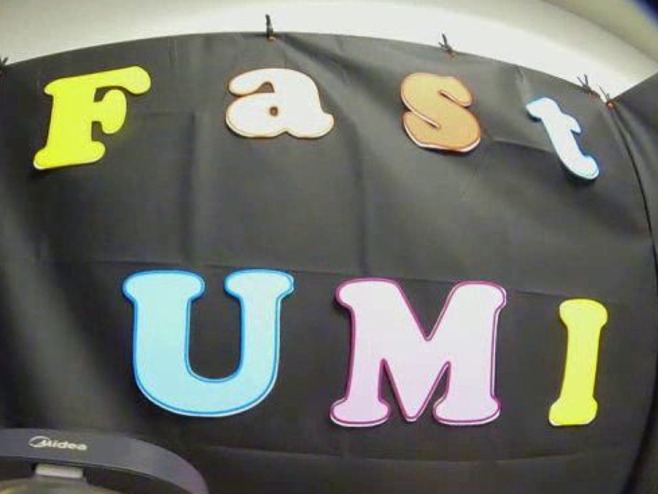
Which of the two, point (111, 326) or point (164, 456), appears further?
point (111, 326)

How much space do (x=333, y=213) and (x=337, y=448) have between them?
51.6 cm

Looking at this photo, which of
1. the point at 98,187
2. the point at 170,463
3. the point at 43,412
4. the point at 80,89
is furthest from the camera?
the point at 80,89

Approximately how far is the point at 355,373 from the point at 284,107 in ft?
2.179

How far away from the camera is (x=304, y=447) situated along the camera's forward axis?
28.80 inches

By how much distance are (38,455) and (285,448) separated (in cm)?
61.2

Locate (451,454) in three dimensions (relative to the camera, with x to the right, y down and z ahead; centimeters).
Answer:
(28.7, 42.7, 75.7)

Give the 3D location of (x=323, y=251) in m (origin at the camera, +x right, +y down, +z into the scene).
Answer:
(-0.010, 0.009, 0.856)

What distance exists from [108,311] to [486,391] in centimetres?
79.4

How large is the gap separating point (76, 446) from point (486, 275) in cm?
84.0

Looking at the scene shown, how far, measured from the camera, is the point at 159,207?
84.1 centimetres

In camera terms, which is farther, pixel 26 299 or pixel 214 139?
pixel 214 139

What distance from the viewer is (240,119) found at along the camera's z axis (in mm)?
935

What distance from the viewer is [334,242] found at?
2.837 feet

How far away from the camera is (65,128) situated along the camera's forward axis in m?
0.889

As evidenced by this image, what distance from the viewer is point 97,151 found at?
87.4cm

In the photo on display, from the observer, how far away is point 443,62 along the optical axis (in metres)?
1.080

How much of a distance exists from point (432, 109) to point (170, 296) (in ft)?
2.640

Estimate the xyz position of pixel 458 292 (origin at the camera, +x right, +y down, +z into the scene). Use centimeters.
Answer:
(26.9, 8.9, 85.1)

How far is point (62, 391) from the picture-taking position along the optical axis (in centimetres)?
69.0

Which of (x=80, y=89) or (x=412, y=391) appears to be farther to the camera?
(x=80, y=89)

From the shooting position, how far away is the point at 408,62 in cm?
105.9

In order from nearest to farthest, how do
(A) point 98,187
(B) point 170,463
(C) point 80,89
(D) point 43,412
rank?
(B) point 170,463
(D) point 43,412
(A) point 98,187
(C) point 80,89
